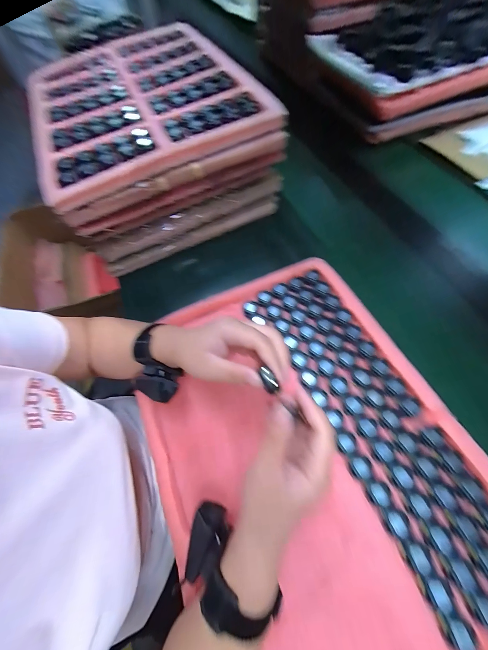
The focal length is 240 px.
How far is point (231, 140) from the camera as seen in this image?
0.36 metres

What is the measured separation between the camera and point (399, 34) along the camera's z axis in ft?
1.96

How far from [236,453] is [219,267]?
394mm

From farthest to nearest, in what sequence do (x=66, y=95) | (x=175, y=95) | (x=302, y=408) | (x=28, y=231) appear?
(x=28, y=231), (x=66, y=95), (x=175, y=95), (x=302, y=408)

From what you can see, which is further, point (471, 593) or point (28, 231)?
point (28, 231)

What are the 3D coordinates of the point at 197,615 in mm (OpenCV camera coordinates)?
(-45, 280, 227)

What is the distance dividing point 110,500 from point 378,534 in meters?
0.30

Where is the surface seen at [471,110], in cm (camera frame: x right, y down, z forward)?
(65.4, -61.9, 67.8)

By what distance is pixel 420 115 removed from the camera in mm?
635

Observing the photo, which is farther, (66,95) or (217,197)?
(66,95)

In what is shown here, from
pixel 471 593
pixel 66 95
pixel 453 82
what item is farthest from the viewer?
pixel 453 82

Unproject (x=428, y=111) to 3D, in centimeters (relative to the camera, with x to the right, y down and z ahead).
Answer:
(49.7, -57.4, 63.4)

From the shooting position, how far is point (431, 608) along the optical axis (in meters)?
0.24

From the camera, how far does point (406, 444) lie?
0.29 metres

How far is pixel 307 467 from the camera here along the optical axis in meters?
0.19

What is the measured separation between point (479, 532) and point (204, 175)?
581 millimetres

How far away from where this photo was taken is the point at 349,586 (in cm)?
24.7

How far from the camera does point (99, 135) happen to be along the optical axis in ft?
1.30

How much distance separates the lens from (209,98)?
40.2 cm

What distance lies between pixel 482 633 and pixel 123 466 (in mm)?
402

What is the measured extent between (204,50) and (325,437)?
2.441ft

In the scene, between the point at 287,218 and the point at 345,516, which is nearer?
the point at 345,516

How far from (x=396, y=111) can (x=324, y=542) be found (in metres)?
0.91
